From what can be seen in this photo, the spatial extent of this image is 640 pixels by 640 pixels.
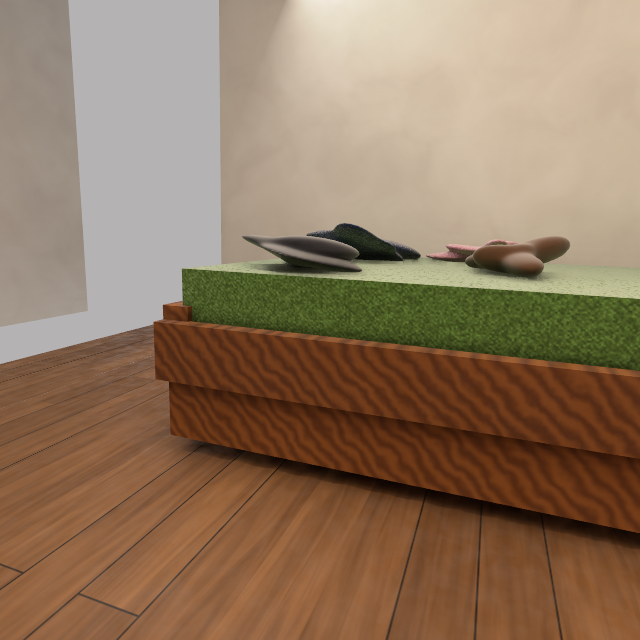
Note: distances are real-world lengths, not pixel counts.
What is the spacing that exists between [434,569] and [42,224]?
10.305 feet

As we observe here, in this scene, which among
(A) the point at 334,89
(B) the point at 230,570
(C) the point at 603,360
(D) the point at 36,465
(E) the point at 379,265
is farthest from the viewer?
(A) the point at 334,89

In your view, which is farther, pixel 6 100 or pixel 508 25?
pixel 6 100

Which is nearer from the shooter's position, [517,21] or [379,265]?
[379,265]

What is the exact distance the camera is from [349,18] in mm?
2335

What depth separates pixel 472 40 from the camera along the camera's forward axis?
85.21 inches

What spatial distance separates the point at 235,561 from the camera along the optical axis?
90.2 cm

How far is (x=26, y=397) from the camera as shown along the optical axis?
1.71 m

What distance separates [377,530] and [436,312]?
0.49 meters

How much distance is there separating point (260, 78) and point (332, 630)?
8.436 ft

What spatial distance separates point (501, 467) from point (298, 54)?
7.509 ft

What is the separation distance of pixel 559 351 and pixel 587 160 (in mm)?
1527

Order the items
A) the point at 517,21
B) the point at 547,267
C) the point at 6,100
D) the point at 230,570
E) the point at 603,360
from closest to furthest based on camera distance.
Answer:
the point at 230,570
the point at 603,360
the point at 547,267
the point at 517,21
the point at 6,100

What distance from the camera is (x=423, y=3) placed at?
2.21 m

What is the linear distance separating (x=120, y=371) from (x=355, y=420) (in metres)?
1.33

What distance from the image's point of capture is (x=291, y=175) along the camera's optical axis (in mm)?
2576

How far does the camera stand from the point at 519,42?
2.10 m

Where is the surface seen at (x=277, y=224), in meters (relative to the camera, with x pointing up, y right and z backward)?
(0.541, -0.241, -2.652)

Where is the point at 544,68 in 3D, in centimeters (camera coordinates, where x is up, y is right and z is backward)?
(111.9, 99.9, -208.5)

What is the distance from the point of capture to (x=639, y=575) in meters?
0.90

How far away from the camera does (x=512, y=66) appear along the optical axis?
6.976 feet

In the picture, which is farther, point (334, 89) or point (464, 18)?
point (334, 89)

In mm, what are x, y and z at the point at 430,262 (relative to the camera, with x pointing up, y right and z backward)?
(229, 439, -1861)
